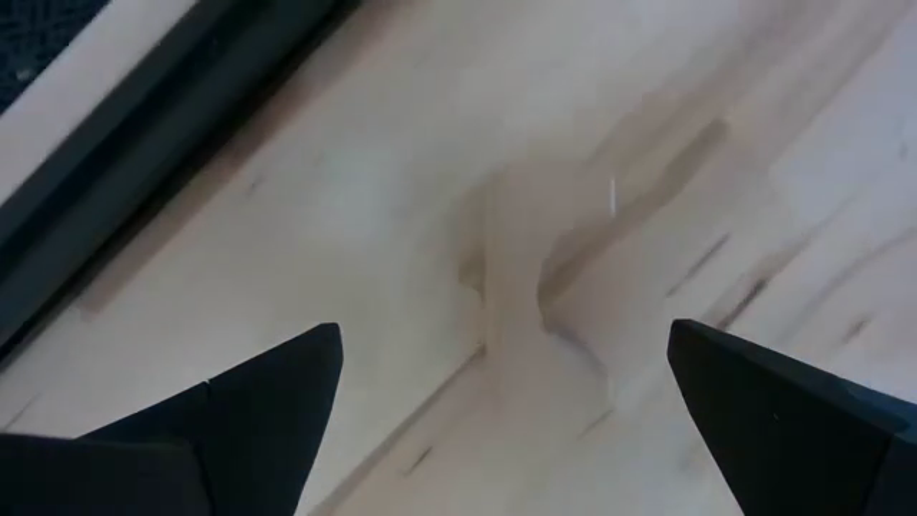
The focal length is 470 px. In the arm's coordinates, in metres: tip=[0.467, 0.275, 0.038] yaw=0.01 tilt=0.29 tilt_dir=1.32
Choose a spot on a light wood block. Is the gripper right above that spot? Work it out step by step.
Light wood block: pixel (512, 293)
Going straight down, the gripper lands at: (488, 318)
Gap right in the picture: about 0.007 m
Gap up in the picture: about 0.007 m
Picture right, in the arm's axes = (cos(yaw), sin(yaw)) = (cos(0.01), sin(0.01)) = (1.000, 0.010)
Picture up, in the arm's axes = (-sin(yaw), cos(yaw)) = (-0.010, 1.000)
Move = gap right * picture right + gap up * picture up = 0.007 * (1.000, 0.010) + 0.007 * (-0.010, 1.000) = (0.007, 0.007) m
New position = tip + move = (0.467, 0.275) + (0.007, 0.007) = (0.474, 0.282) m
Distance to move = sqrt(0.007^2 + 0.007^2) = 0.010 m
Lined up (within 0.02 m)? 0.010 < 0.02, so yes
